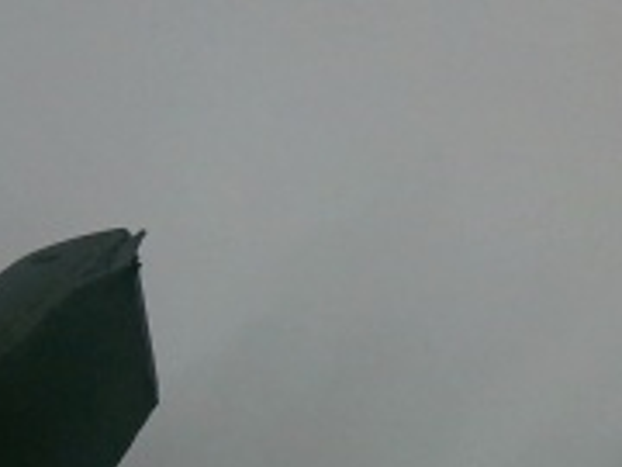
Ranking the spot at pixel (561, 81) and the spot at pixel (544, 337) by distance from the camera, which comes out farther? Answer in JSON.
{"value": "spot at pixel (561, 81)"}
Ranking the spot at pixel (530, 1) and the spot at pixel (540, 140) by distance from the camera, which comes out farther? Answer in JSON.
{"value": "spot at pixel (530, 1)"}
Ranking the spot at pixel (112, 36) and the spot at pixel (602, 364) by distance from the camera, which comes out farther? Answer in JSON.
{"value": "spot at pixel (112, 36)"}
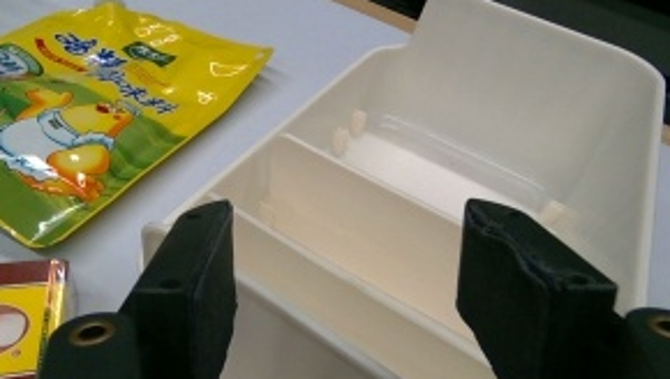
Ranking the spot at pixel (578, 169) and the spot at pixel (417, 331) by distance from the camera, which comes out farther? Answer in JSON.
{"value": "spot at pixel (578, 169)"}
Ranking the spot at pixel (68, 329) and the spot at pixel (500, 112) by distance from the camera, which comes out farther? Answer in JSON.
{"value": "spot at pixel (500, 112)"}
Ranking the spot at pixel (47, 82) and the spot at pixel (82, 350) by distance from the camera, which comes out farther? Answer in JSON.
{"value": "spot at pixel (47, 82)"}
